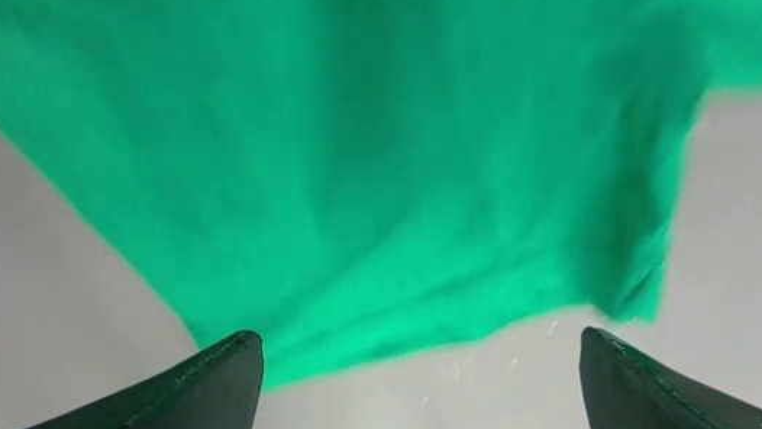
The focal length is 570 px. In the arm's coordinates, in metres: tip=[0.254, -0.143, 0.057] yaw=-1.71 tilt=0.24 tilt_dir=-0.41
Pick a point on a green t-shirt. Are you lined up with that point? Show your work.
Green t-shirt: at (364, 139)
Spot straight below the gripper: (410, 251)
Error right in the picture ≈ -0.013 m
Error up in the picture ≈ 0.040 m
Picture right, in the arm's axes = (cos(yaw), sin(yaw)) = (cos(-1.71), sin(-1.71)) = (-0.139, -0.990)
Picture up, in the arm's axes = (-sin(yaw), cos(yaw)) = (0.990, -0.139)
Move = error right * picture right + error up * picture up = -0.013 * (-0.139, -0.990) + 0.040 * (0.990, -0.139) = (0.041, 0.007) m
Goal = tip + move = (0.254, -0.143) + (0.041, 0.007) = (0.295, -0.136) m
Distance to move = sqrt(0.041^2 + 0.007^2) = 0.042 m
Lined up (within 0.02 m)? 0.042 >= 0.02, so no
